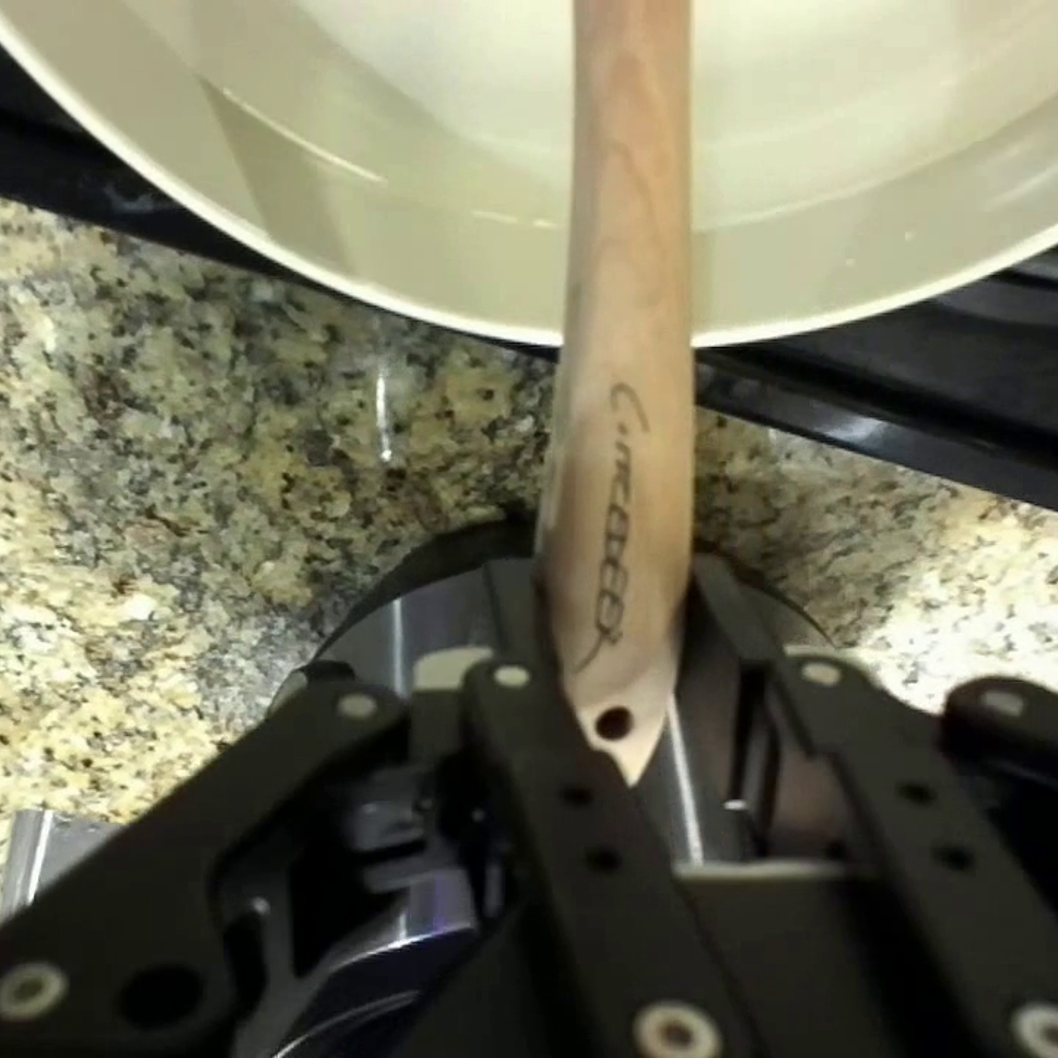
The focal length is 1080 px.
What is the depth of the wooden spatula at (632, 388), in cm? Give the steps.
Real size: about 2.0 cm
Edge pixels: (557, 384), (692, 392)
Size in the image = sqrt((692 - 557)^2 + (392 - 384)^2) = 135 px
Distance = focal length * real size / size in the image = 1080 * 2.0 / 135 = 16.0 cm
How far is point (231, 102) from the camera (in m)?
0.22
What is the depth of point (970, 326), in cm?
30.5
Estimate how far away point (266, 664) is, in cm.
49.5
